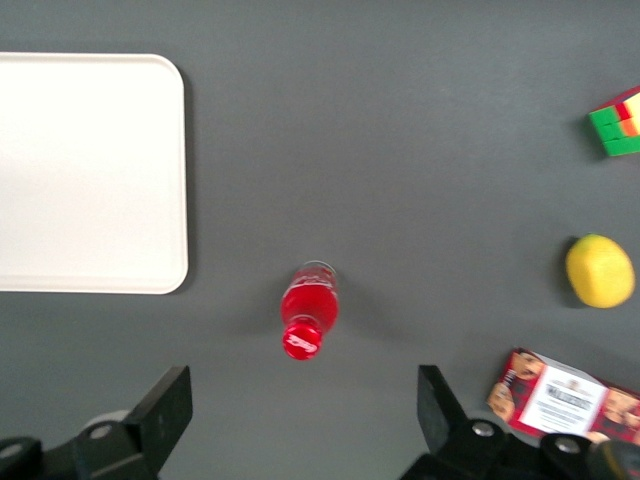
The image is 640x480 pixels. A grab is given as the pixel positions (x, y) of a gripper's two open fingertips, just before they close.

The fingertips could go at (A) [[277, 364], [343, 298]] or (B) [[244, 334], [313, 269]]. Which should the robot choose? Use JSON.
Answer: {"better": "A", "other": "slips"}

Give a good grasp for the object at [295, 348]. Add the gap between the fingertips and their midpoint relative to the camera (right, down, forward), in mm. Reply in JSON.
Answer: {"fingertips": [[274, 313], [342, 321]], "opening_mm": 55, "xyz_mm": [-13, 62, 309]}

